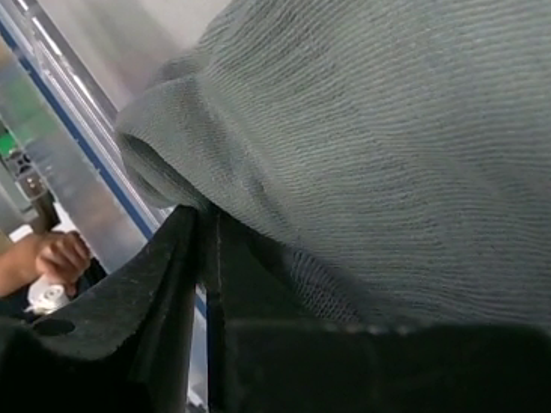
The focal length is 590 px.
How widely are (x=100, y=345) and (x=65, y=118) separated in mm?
248

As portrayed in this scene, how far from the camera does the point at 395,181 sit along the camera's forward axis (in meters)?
0.09

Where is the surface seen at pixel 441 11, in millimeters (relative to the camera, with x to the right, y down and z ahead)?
(18, -21, 63)

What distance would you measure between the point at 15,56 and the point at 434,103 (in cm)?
27.8

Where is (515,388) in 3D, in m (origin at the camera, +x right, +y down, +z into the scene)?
(0.013, 0.010, 0.034)

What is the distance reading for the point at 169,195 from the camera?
5.78 inches

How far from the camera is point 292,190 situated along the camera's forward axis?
10.5cm

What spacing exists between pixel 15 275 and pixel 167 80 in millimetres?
881

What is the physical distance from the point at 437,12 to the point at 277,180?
0.162 ft

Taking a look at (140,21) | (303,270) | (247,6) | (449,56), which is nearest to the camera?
(449,56)

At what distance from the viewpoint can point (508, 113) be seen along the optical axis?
0.211ft

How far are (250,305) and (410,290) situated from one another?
2.8 cm

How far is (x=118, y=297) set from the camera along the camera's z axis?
0.09 metres

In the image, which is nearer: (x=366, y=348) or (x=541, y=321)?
(x=366, y=348)

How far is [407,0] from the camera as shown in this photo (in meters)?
0.07

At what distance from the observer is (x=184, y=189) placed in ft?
0.46

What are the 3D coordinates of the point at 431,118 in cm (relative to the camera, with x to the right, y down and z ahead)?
(1.9, -1.1, 7.3)

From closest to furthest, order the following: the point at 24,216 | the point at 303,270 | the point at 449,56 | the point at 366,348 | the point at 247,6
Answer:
the point at 366,348 → the point at 449,56 → the point at 247,6 → the point at 303,270 → the point at 24,216

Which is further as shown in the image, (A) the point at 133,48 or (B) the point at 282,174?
(A) the point at 133,48

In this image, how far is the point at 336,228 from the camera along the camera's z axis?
0.10 meters

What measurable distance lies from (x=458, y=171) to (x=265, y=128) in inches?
1.44

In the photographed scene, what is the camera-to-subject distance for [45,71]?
0.917ft

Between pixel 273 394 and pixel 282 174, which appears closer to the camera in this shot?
pixel 273 394
